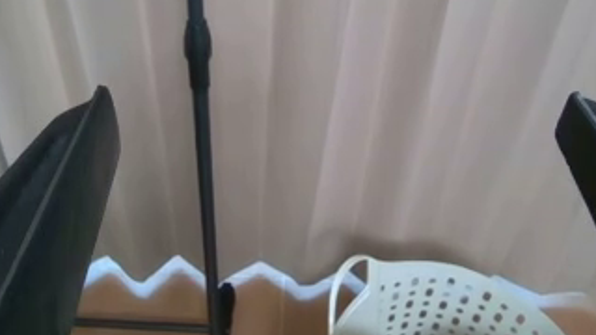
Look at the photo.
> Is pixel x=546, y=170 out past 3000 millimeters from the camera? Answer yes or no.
no
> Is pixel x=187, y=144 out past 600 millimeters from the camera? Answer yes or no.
yes
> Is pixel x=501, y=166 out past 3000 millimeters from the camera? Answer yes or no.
no
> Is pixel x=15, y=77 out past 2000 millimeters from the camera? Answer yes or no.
no
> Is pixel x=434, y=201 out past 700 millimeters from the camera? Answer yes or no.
yes
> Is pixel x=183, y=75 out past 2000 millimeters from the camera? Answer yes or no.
no
